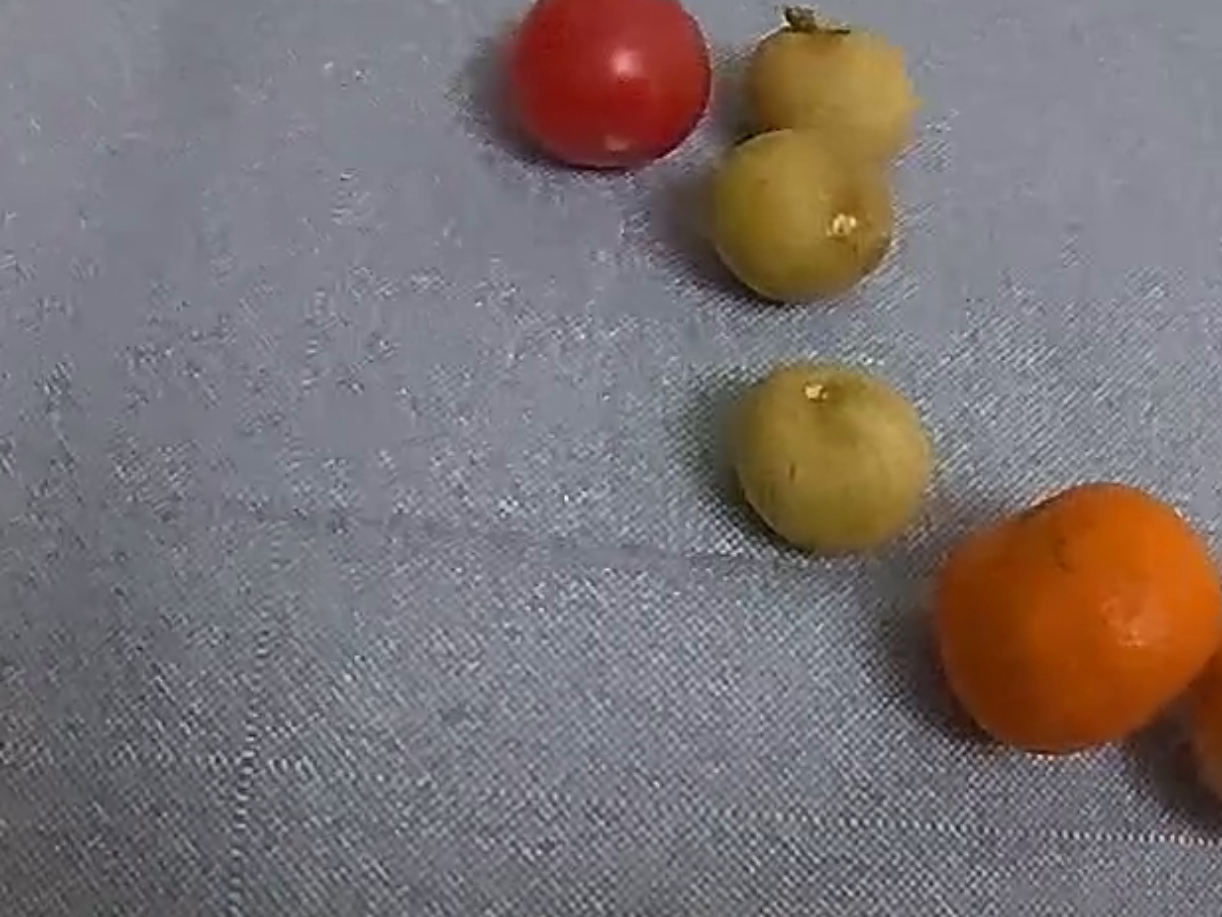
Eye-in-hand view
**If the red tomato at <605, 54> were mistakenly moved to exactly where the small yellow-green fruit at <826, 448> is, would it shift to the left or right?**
right

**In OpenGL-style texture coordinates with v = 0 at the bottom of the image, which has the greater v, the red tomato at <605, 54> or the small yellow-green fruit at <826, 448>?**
the red tomato

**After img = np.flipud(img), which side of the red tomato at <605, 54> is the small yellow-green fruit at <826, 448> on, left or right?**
right

